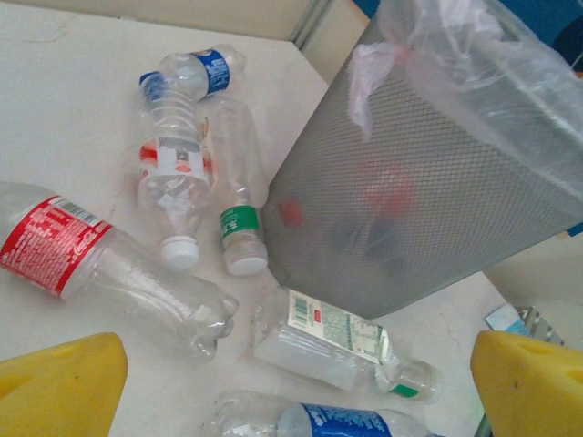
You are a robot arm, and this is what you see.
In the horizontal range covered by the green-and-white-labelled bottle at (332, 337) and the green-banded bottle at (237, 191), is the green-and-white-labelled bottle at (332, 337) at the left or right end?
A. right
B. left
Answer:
A.
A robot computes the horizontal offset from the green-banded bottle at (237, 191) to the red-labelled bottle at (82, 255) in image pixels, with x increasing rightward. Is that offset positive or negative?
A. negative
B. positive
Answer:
A.
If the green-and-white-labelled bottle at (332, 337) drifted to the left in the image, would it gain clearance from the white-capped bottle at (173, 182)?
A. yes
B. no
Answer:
B.
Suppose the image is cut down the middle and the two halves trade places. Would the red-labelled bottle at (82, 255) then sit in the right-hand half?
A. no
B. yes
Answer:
B.
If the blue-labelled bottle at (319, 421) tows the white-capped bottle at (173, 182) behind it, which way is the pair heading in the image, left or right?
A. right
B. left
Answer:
A.
